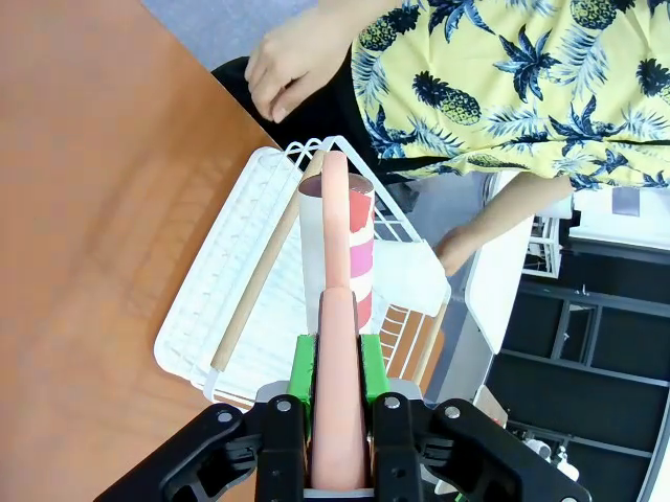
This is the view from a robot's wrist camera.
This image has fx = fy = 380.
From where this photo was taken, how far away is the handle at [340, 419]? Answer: approximately 4.2 in
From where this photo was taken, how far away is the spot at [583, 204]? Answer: approximately 155.1 in
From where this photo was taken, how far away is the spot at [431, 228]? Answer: approximately 106.3 in
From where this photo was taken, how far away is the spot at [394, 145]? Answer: approximately 23.7 in
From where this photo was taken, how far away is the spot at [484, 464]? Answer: approximately 3.3 in
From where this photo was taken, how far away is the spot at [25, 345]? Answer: approximately 11.2 in
